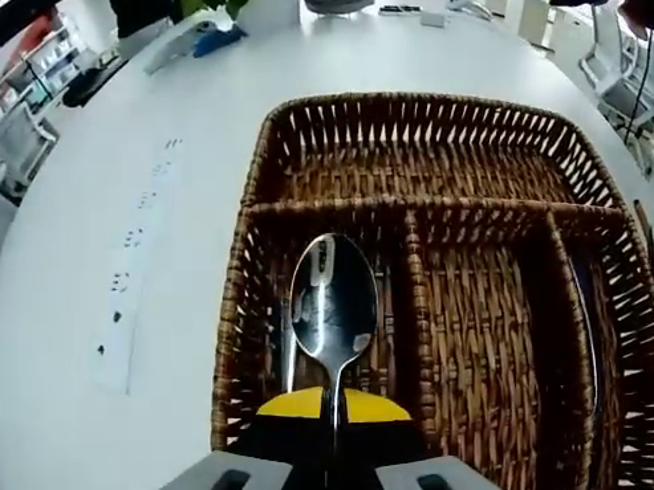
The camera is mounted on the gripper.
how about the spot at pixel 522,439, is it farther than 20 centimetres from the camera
no
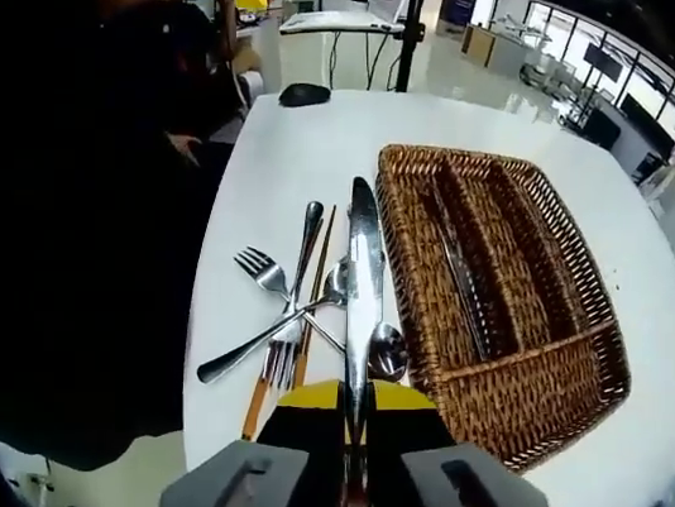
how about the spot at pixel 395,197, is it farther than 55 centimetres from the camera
no
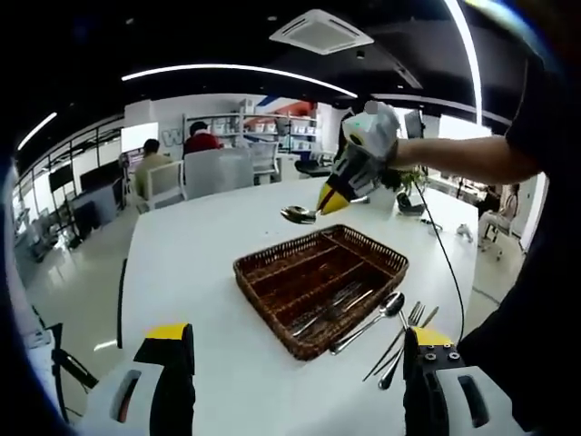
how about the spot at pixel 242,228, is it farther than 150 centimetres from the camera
no
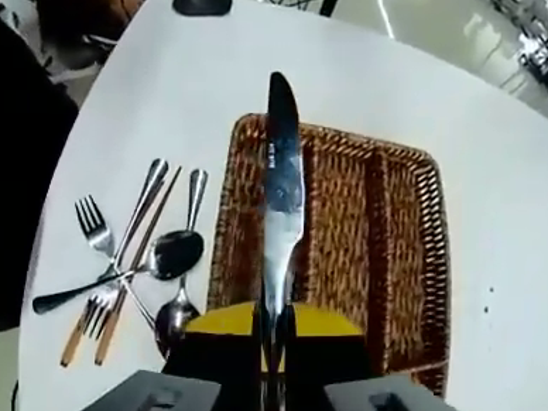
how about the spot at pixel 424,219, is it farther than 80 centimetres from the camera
no
